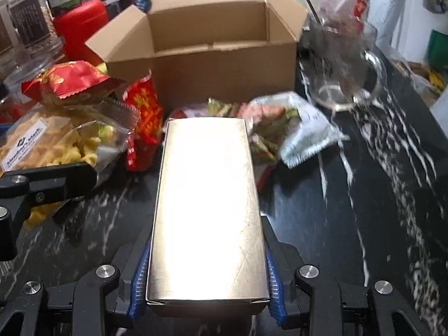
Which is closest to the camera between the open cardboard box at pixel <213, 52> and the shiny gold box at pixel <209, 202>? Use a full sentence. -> Out of the open cardboard box at pixel <213, 52> and the shiny gold box at pixel <209, 202>, closest to the camera is the shiny gold box.
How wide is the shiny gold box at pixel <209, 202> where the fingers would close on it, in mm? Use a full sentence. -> The estimated width of the shiny gold box at pixel <209, 202> is 42mm.
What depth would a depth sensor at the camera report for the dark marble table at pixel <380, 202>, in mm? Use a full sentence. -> The depth of the dark marble table at pixel <380, 202> is 200mm.
